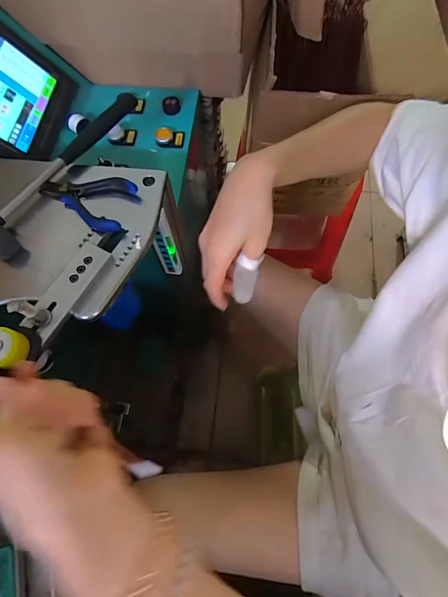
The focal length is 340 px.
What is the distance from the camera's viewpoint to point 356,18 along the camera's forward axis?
66.8 centimetres

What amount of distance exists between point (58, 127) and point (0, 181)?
16.0 cm

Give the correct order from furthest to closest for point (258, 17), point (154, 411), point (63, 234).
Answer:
point (154, 411)
point (258, 17)
point (63, 234)

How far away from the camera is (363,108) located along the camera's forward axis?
38.0 centimetres

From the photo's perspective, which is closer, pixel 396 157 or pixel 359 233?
pixel 396 157

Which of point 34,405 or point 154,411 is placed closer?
point 34,405

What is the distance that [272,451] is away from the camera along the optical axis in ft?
3.450

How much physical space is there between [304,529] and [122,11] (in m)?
0.716

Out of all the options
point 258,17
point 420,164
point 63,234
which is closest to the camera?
point 420,164

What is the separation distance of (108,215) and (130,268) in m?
0.091

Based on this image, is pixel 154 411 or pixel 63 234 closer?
pixel 63 234

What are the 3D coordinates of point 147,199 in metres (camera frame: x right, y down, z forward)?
(-0.094, -0.121, 0.409)

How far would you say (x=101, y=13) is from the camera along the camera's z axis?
442mm

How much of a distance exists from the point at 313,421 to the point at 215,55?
62.0cm

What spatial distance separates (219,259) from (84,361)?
729 millimetres

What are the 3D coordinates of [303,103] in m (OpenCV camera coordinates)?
(0.107, -0.265, 0.458)

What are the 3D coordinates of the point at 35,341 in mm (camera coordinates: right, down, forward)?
(-186, 42, 329)

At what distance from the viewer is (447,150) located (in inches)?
11.36

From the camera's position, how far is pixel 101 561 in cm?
19.0

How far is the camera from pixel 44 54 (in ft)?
1.682

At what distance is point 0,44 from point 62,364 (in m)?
0.707

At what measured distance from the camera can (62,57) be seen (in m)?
0.542

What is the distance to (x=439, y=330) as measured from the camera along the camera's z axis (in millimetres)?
287
